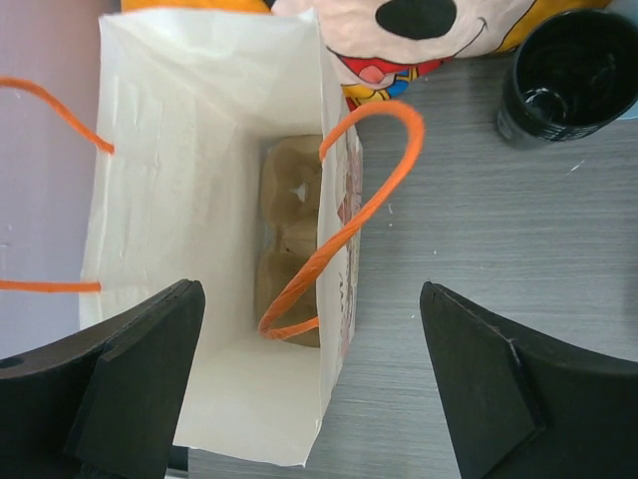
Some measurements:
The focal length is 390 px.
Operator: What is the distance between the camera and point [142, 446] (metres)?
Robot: Estimated at 0.097 m.
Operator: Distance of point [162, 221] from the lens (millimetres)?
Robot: Depth: 260 mm.
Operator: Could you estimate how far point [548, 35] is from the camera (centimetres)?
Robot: Somewhere near 30.4 cm.
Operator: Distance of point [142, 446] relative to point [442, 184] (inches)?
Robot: Roughly 15.1 in in a straight line.
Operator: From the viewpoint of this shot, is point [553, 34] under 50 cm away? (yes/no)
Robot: yes
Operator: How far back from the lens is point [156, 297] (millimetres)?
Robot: The depth is 123 mm.
